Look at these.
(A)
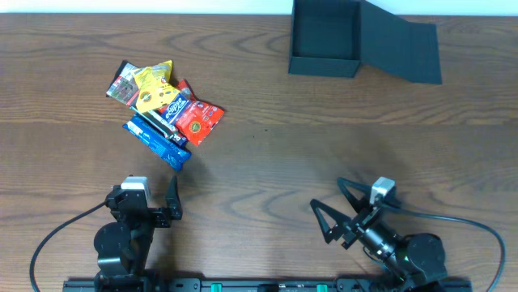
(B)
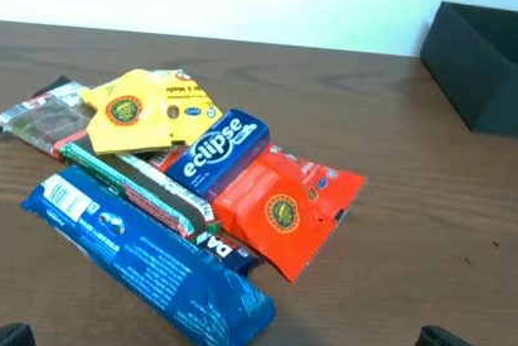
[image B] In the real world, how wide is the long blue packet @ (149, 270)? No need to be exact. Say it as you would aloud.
Four centimetres

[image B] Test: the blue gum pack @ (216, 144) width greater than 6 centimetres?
No

